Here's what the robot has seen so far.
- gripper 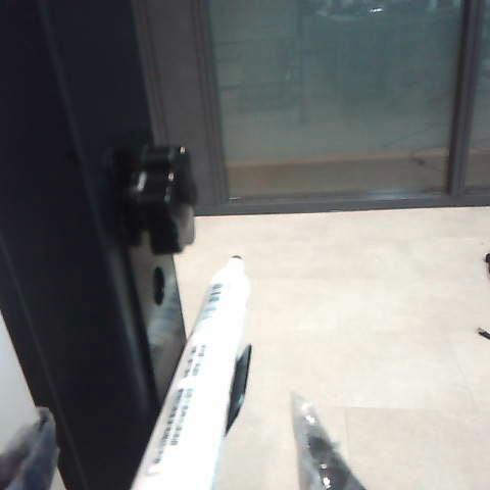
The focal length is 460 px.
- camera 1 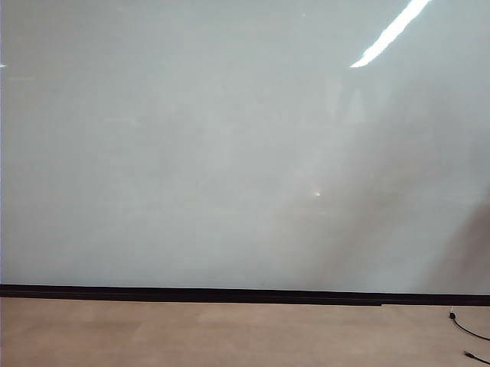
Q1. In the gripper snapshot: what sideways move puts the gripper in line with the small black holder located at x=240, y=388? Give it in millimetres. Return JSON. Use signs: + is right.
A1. {"right_mm": 14}

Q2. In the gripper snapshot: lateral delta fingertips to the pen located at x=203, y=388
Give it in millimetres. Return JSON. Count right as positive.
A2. {"right_mm": 5}

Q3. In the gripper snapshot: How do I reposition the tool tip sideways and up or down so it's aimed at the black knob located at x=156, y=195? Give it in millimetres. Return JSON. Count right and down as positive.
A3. {"right_mm": -3, "down_mm": -44}

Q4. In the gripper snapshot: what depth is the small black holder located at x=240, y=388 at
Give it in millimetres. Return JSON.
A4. {"answer_mm": 111}

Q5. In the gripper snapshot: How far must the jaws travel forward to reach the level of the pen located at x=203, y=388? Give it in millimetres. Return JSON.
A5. {"answer_mm": 11}

